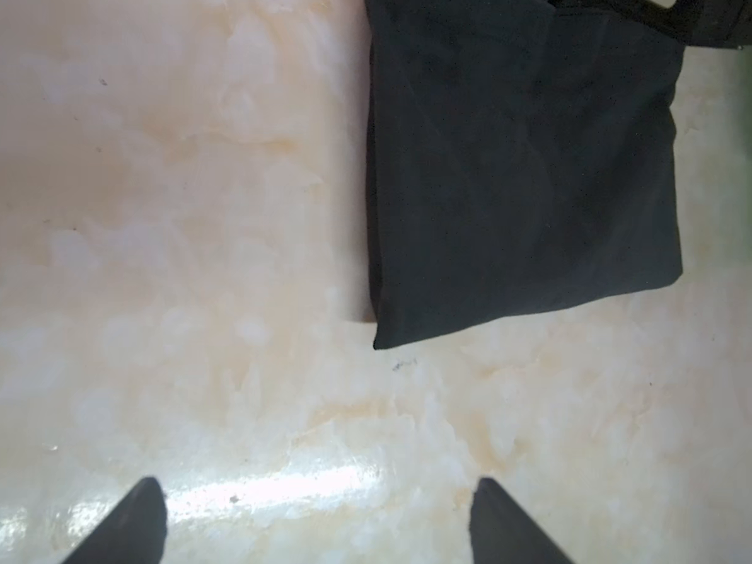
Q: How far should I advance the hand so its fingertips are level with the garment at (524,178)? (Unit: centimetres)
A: 18.6
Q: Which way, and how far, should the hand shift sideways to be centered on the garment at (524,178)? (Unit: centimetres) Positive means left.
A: -12.9
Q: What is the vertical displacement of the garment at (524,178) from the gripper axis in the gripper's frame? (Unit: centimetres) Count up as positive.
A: 1.5
